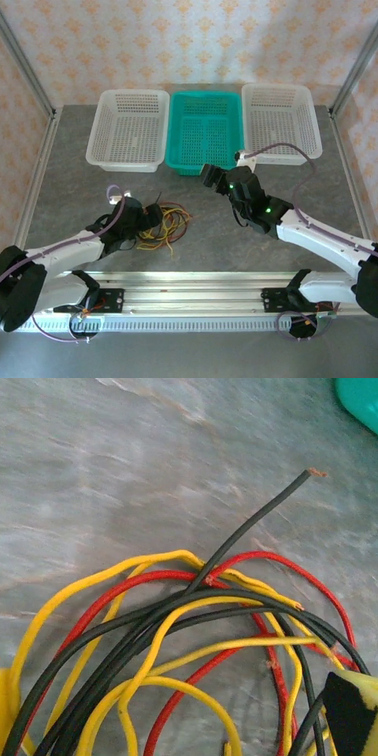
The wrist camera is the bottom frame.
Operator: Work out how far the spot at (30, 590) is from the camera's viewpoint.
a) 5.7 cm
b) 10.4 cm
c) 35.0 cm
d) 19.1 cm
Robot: b)
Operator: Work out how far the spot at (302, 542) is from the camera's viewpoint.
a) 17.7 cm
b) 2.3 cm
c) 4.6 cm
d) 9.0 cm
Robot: a)
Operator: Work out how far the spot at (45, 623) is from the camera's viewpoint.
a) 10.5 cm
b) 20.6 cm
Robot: a)
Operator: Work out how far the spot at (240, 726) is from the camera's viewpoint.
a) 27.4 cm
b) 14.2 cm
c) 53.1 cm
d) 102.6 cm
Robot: b)
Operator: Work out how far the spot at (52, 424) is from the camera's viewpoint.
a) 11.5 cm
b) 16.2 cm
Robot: a)
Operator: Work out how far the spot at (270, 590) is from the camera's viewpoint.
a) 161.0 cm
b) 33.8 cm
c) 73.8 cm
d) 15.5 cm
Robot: d)
